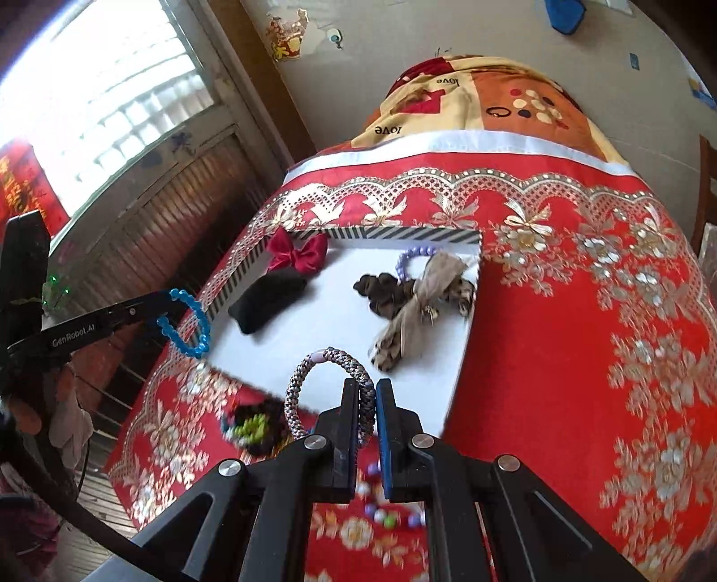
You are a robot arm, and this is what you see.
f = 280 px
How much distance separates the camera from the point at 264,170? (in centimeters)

69.9

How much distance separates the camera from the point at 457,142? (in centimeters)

36.4

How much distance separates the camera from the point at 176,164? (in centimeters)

45.1

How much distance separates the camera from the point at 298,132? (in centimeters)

72.7

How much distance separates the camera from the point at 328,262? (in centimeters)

37.1

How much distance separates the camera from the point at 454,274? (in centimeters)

23.7

